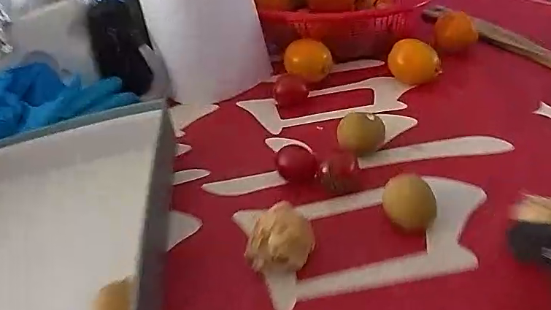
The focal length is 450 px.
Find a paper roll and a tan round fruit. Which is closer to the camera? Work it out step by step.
Paper roll: at (195, 3), depth ≈ 26.8 cm
Tan round fruit: at (411, 205), depth ≈ 20.5 cm
Comparison: 20.5 < 26.8
Closer: tan round fruit
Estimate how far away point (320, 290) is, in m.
0.199
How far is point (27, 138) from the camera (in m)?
0.264
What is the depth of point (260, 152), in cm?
27.3
